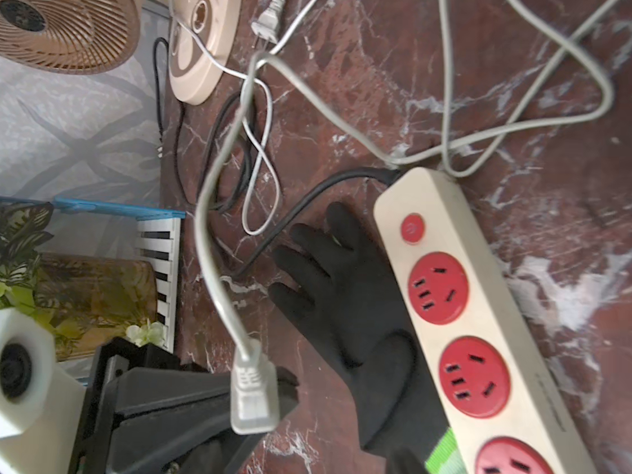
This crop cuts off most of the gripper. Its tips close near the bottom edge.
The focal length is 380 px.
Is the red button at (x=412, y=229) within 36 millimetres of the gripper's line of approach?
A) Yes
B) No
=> B) No
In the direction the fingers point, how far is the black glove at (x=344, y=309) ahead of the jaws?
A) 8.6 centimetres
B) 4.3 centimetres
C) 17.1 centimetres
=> C) 17.1 centimetres
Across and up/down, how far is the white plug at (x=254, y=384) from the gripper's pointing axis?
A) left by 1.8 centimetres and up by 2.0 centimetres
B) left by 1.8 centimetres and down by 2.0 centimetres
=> B) left by 1.8 centimetres and down by 2.0 centimetres
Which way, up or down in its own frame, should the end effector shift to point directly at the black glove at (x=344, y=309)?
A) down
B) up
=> A) down
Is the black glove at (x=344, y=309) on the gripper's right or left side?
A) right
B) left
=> A) right
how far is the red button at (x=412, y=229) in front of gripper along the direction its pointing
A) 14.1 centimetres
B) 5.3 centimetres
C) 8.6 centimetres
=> A) 14.1 centimetres
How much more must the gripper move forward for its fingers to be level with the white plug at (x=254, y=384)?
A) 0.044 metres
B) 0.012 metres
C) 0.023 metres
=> A) 0.044 metres
